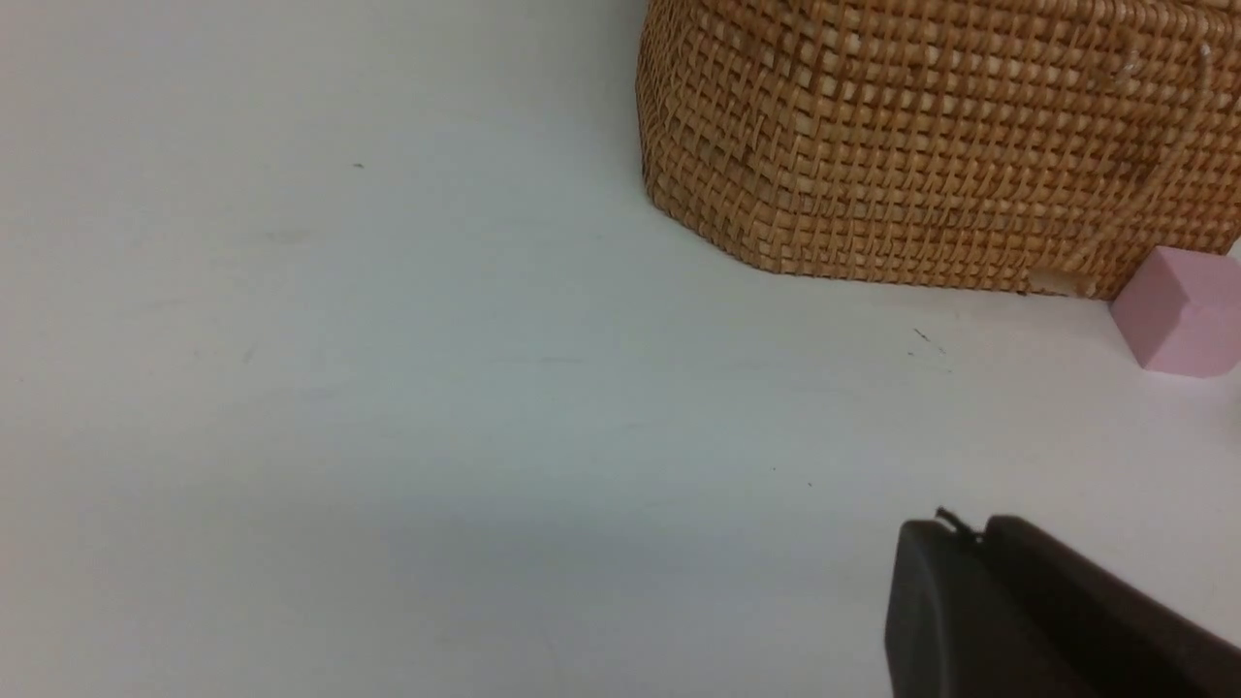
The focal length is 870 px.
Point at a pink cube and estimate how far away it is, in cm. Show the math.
Location: (1184, 310)
Edges: (1175, 248), (1175, 374)
Size in the image = 374 - 248 = 126 px
Physical size ≈ 4.8 cm
Distance from the camera = focal length × physical size / size in the image = 870 × 4.8 / 126 = 33.1 cm
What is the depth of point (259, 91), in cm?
36.0
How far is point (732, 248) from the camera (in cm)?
33.5
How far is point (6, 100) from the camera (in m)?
0.327
